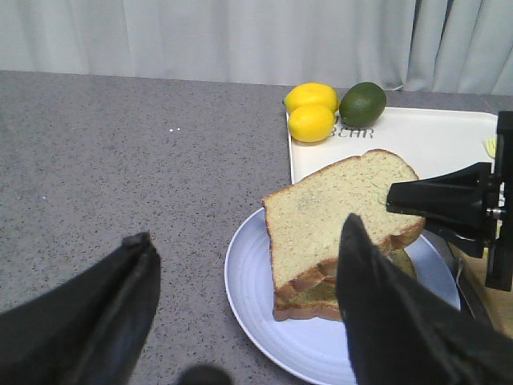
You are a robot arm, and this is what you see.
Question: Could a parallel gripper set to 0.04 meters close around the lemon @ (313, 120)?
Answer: no

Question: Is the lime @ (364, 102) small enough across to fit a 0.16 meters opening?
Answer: yes

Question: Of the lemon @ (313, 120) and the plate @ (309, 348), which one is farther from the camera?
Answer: the lemon

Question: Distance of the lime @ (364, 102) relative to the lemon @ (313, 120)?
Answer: approximately 0.098 meters

